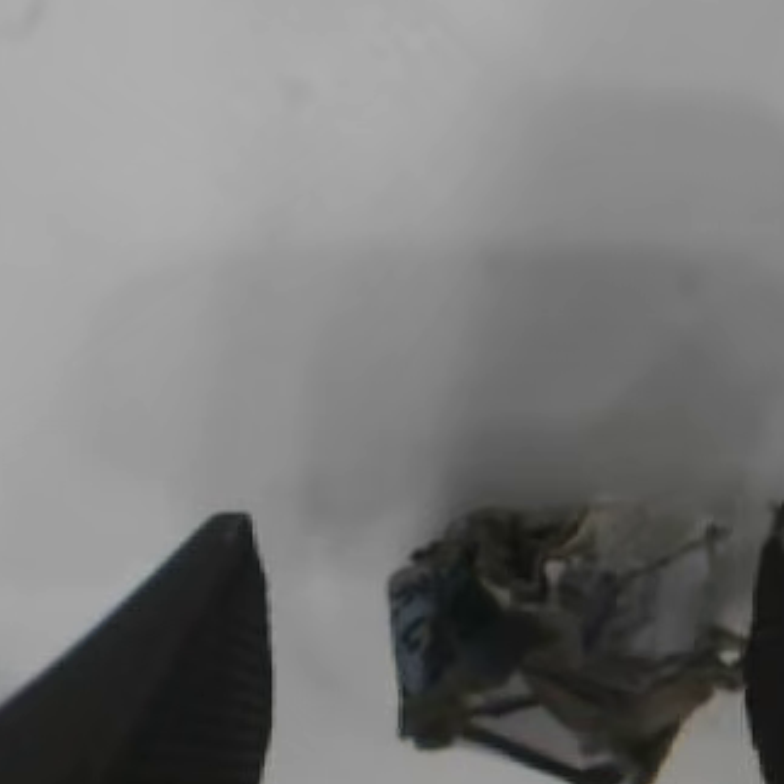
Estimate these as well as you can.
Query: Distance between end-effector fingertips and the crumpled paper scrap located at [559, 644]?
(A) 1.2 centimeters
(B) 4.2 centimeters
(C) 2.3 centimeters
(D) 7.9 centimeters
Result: A
